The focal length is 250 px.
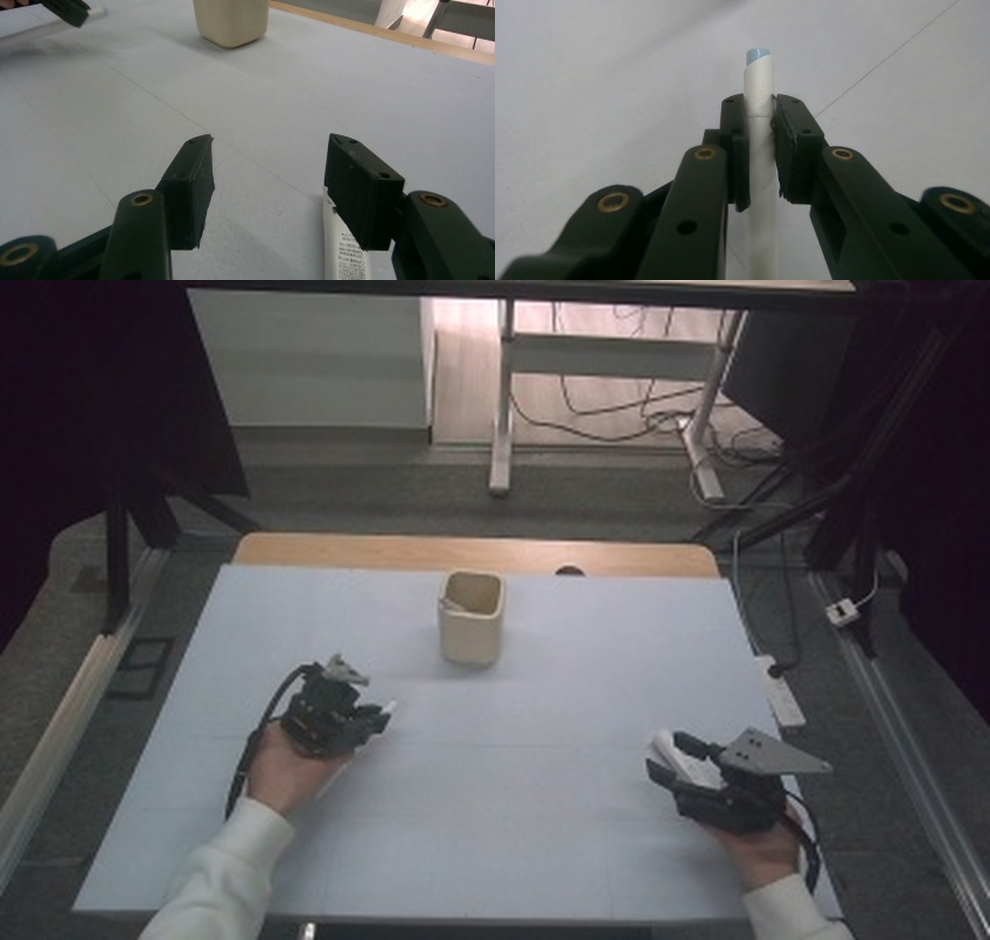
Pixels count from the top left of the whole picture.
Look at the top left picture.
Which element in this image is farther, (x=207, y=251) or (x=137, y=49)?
(x=137, y=49)

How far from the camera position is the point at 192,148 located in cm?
9.0

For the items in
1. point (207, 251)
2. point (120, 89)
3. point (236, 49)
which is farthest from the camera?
point (236, 49)

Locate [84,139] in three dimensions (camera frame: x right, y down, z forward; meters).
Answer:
(-0.138, 0.000, 0.215)

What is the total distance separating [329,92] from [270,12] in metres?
0.251

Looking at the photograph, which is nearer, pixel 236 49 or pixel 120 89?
pixel 120 89

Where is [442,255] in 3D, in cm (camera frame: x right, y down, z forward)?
(3.8, 2.3, 5.0)

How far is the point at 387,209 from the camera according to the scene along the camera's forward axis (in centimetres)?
7.0

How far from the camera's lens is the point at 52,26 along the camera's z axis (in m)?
0.360

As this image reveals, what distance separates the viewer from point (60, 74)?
0.292m

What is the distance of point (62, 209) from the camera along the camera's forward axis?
0.167 metres

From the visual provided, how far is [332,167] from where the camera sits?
0.307 feet

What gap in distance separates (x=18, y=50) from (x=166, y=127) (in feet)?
0.916

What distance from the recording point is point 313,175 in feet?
0.612

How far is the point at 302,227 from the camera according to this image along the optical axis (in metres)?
0.158

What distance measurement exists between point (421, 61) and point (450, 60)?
0.035m

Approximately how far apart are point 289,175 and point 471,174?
0.135 m
